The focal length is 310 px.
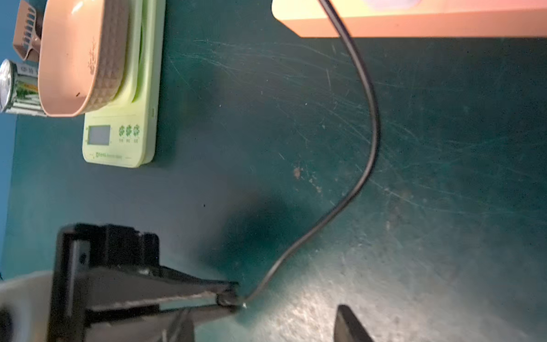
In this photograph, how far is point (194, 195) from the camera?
0.281m

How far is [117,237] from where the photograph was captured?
20.7 cm

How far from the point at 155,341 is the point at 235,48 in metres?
0.206

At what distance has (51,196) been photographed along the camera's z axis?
47.9 cm

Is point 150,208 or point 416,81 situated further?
point 150,208

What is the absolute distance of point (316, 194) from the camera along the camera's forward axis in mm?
212

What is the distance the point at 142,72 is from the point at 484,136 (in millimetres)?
287

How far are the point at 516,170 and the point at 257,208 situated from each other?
15.6 cm

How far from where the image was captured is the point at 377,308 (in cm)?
18.8

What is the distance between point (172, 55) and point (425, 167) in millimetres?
253

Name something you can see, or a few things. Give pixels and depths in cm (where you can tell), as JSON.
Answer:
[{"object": "scale", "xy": [121, 133], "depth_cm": 32.6}, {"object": "thin black cable", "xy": [366, 84]}]

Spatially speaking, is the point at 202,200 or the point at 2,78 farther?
the point at 2,78

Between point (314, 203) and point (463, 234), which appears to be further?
point (314, 203)

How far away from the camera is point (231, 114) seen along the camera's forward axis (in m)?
0.258

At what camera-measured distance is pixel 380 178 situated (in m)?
0.189

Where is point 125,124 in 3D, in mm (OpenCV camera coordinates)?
(-159, -47, 320)

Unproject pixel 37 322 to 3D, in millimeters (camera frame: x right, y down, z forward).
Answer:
(-118, 70, 151)

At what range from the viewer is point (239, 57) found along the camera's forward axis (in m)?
0.255
